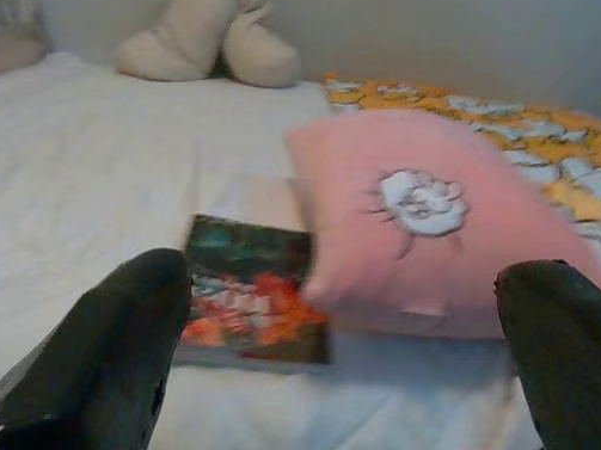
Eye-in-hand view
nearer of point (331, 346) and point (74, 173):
point (331, 346)
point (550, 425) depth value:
7.9 cm
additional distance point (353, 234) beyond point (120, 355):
30.7 cm
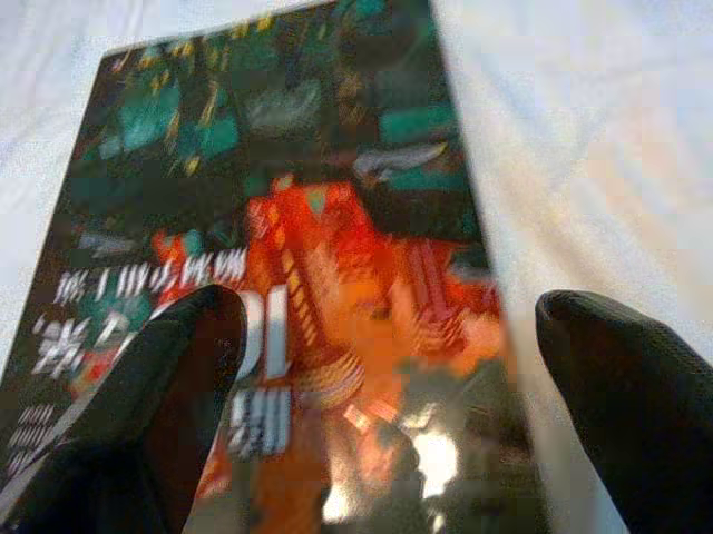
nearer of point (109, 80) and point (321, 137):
point (321, 137)
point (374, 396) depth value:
11.0 cm
